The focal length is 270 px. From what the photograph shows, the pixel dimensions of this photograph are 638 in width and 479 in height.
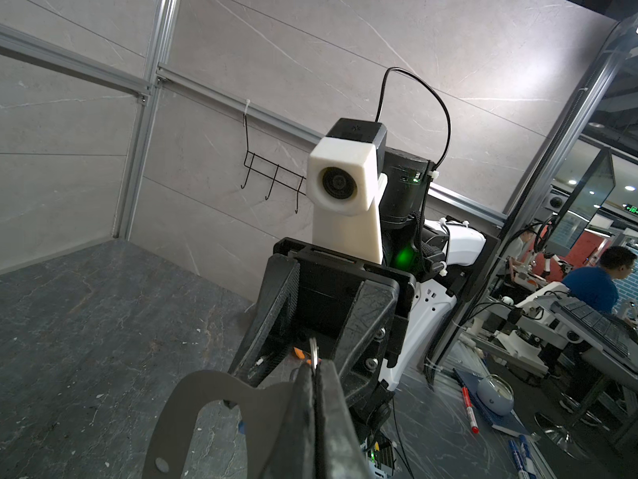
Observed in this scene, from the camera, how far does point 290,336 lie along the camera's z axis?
185 mm

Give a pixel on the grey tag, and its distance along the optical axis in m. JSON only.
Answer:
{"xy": [182, 411], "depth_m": 0.104}

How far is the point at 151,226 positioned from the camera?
0.851 metres

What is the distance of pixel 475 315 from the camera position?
74.2 centimetres

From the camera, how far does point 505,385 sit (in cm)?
82.0

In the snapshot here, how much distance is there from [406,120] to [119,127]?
76.0cm

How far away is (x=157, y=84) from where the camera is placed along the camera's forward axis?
0.727 meters

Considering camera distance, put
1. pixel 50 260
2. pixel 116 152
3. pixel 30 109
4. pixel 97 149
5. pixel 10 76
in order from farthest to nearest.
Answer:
1. pixel 116 152
2. pixel 97 149
3. pixel 50 260
4. pixel 30 109
5. pixel 10 76

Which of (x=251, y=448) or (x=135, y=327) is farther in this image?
(x=135, y=327)

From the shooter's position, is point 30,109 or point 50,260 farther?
point 50,260

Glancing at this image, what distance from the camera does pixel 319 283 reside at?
17.7cm

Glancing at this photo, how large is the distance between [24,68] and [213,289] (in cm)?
56.7

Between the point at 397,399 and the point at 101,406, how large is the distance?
0.608 m

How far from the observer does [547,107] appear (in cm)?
63.4

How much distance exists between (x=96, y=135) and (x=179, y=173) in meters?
0.205

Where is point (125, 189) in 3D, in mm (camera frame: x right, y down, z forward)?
(-582, -143, 792)

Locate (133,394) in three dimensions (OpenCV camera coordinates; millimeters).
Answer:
(-306, 237, 450)

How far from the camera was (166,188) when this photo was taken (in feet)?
2.668
